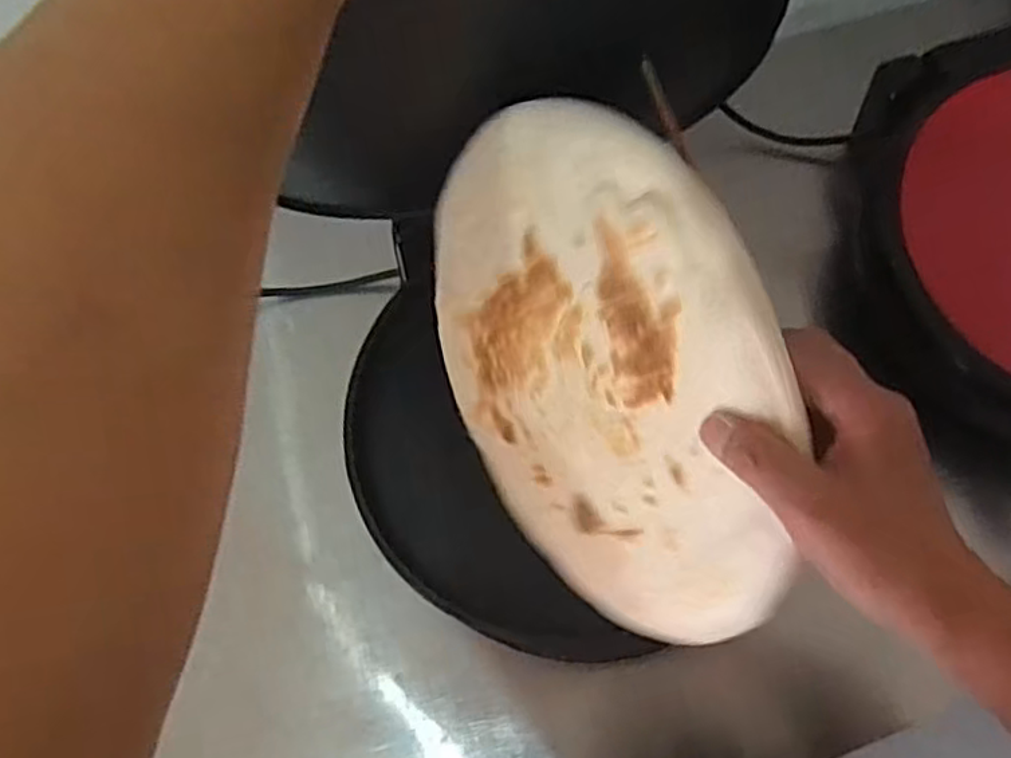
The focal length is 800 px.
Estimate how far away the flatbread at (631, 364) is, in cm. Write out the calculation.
Edges: (515, 106), (727, 642)
Physical size ≈ 31.1 cm
Size in pixels = √((727 - 515)² + (642 - 106)²) = 576 px
Depth = focal length × physical size / size in pixels = 800 × 31.1 / 576 = 43.2 cm
